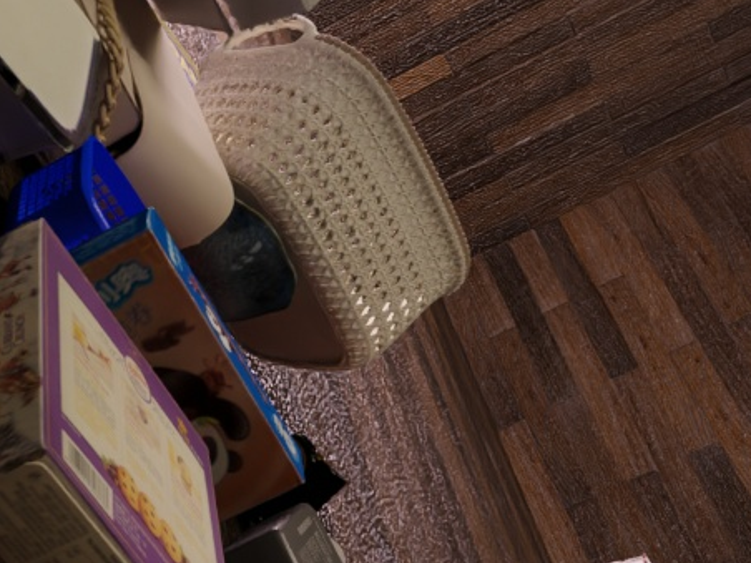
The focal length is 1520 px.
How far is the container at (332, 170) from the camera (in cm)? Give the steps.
Edges: (301, 15), (301, 367)
Physical span ≈ 25.6 cm
Span in pixels = 367 − 15 = 352 px
Depth = focal length × physical span / span in pixels = 1520 × 25.6 / 352 = 110.5 cm
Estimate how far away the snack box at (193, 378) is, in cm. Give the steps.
Edges: (115, 227), (270, 501)
Physical span ≈ 14.9 cm
Span in pixels = √((270 − 115)² + (501 − 227)²) = 315 px
Depth = focal length × physical span / span in pixels = 1520 × 14.9 / 315 = 71.9 cm
